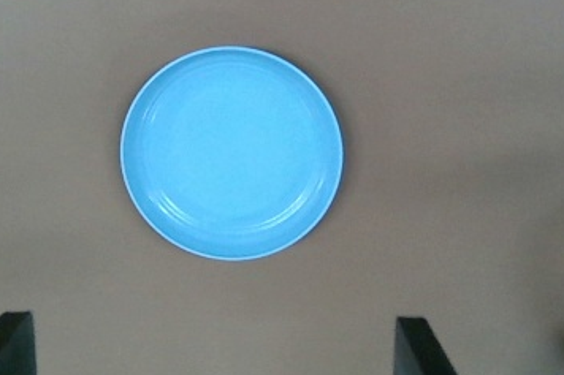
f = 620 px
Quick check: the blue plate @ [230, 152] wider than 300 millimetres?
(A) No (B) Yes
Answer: (A) No
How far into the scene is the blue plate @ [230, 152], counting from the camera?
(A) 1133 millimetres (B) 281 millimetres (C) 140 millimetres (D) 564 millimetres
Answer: (D) 564 millimetres
